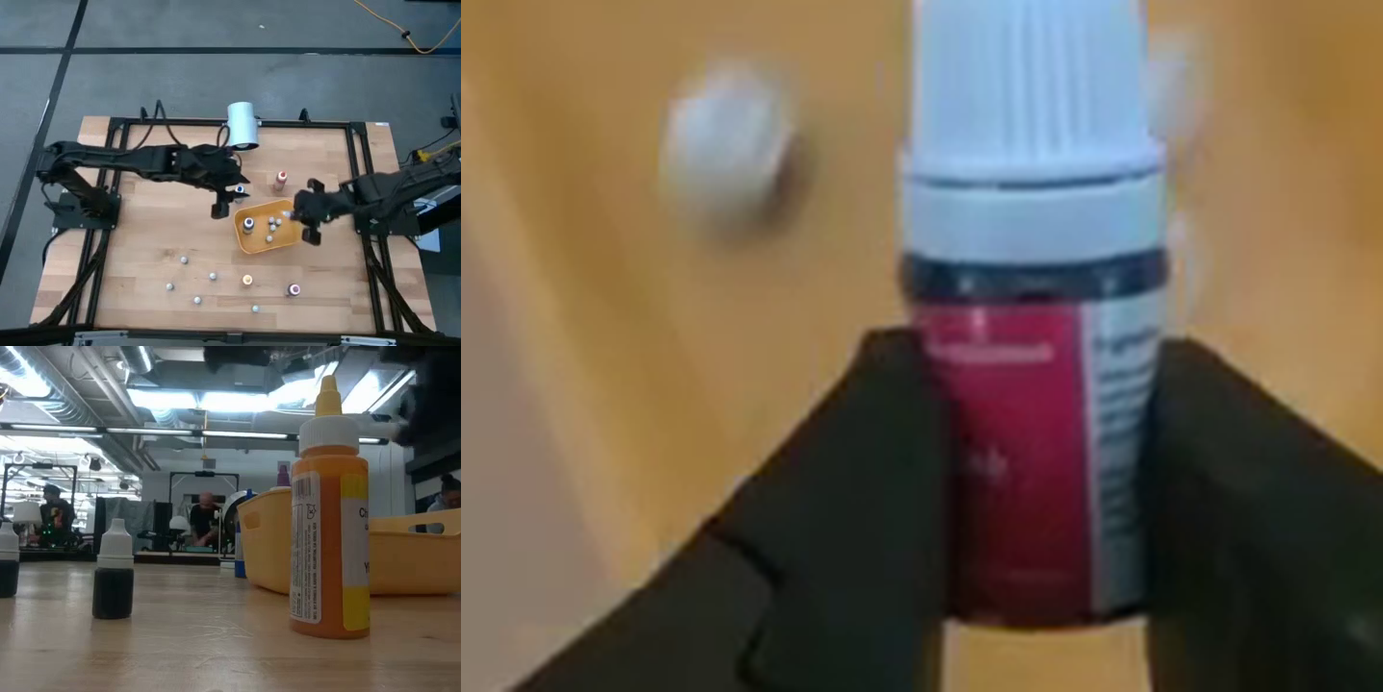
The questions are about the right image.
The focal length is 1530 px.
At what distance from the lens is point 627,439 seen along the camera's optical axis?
0.222 meters

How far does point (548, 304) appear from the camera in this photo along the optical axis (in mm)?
215

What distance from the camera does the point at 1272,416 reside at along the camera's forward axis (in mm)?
95

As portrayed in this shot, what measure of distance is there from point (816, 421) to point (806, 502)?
0.042 ft

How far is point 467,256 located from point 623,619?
8.47 inches

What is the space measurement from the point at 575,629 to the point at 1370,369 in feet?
0.456

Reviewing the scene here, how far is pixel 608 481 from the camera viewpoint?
211 mm

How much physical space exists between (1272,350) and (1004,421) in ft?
0.551

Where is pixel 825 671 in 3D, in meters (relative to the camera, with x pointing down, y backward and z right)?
(0.013, -0.065, -0.004)

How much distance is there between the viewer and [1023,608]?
0.099m

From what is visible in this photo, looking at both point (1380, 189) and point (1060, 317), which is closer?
point (1060, 317)

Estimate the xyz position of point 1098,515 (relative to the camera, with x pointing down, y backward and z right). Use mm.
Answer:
(10, -98, 11)

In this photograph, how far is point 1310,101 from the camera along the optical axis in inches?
10.17

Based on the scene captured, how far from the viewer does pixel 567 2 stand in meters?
0.270

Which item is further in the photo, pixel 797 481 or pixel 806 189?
pixel 806 189

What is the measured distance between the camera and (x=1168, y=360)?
0.106 m

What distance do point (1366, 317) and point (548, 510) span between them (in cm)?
14.2

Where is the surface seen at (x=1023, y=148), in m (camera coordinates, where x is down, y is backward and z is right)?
(-0.012, -0.095, 0.006)

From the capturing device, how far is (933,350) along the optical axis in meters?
0.099

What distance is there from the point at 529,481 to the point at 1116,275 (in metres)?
0.190
